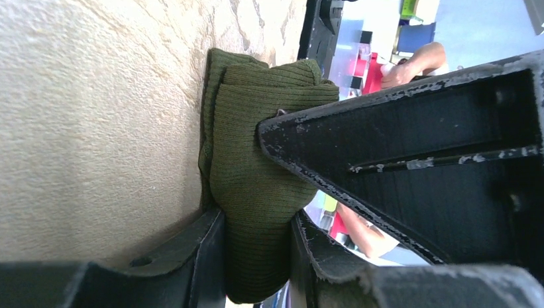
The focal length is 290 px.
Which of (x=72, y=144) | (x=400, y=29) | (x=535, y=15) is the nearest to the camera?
(x=72, y=144)

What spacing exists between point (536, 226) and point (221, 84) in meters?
0.107

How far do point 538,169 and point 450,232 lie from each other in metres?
0.029

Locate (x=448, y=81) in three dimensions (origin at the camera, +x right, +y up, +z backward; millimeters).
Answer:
(47, 19, -75)

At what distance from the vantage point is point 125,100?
0.252 feet

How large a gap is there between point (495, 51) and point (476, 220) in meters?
2.766

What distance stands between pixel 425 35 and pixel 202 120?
100.79 inches

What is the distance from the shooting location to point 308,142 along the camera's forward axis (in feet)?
0.326

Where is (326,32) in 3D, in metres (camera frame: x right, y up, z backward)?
(0.056, 0.125, -0.295)

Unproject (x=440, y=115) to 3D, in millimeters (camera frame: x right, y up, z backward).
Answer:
(49, 11, -82)

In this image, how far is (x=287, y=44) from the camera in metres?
0.203

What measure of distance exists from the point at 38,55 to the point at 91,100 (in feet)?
0.046

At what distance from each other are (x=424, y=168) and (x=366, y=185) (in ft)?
0.060

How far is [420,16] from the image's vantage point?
2188 millimetres

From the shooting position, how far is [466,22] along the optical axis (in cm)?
217.8

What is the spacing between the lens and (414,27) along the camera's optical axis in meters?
2.217

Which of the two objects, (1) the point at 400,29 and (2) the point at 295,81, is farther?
(1) the point at 400,29

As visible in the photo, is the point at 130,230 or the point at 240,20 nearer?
the point at 130,230

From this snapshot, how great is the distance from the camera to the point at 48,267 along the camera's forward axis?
33 millimetres

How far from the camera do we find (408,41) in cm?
219.1

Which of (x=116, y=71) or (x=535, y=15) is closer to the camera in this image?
(x=116, y=71)

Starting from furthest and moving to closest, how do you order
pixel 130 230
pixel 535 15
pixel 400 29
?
pixel 400 29
pixel 535 15
pixel 130 230

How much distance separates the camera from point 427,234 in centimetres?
9.2
